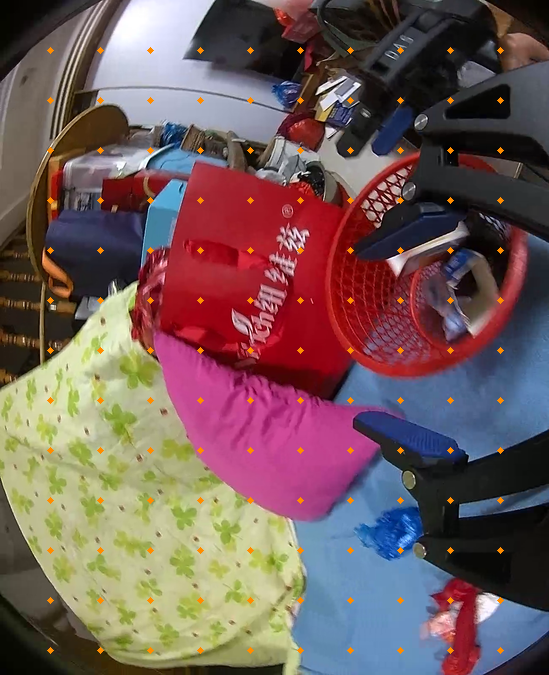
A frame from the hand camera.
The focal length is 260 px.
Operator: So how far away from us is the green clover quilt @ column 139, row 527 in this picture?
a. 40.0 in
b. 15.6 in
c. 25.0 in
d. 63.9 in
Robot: c
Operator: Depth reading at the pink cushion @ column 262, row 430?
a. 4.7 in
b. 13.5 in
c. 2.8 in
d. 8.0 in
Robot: b
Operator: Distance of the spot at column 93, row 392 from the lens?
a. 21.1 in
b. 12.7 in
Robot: a
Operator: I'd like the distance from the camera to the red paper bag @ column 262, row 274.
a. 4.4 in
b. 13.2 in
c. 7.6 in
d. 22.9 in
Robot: b
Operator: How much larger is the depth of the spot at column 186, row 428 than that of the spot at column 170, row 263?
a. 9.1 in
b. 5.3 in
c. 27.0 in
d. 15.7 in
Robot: b
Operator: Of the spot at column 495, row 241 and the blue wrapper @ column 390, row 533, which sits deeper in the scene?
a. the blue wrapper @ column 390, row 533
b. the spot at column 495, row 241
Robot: a
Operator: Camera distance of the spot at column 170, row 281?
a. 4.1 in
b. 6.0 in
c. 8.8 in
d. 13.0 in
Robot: d
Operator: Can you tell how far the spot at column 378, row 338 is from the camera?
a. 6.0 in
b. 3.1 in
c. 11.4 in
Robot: c
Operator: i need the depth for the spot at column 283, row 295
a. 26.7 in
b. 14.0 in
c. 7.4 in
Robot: b
